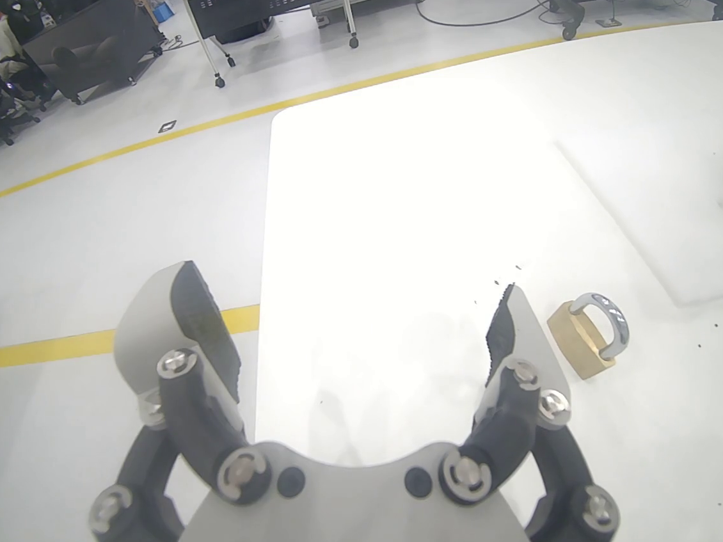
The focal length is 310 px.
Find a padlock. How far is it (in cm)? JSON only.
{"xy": [581, 343], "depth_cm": 18.9}
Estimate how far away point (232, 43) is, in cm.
277.3
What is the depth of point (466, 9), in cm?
222.2
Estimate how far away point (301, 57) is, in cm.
226.3
